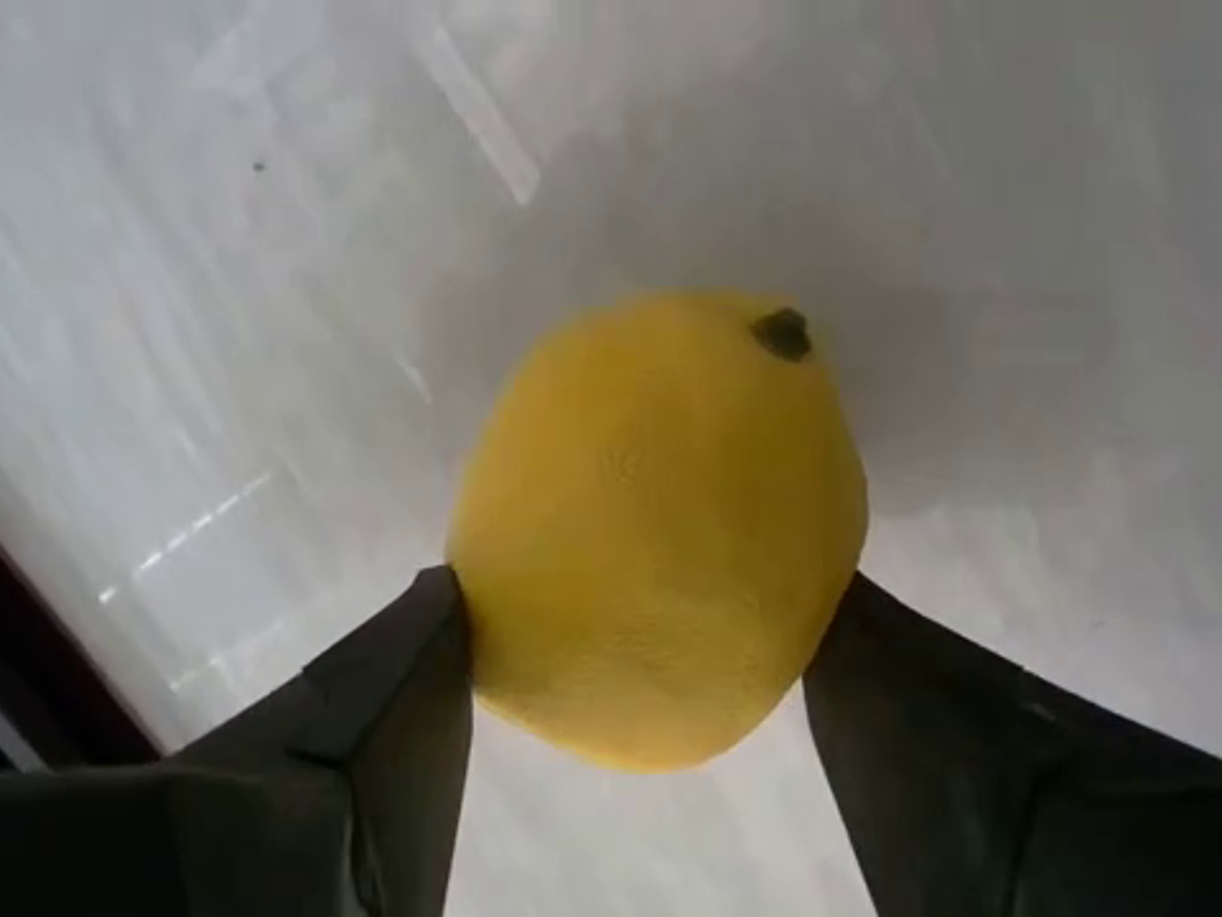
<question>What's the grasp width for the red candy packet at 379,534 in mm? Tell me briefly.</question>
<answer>I don't see the red candy packet anywhere in the frame.</answer>
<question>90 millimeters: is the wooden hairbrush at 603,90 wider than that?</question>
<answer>I don't see any wooden hairbrush in this image.</answer>
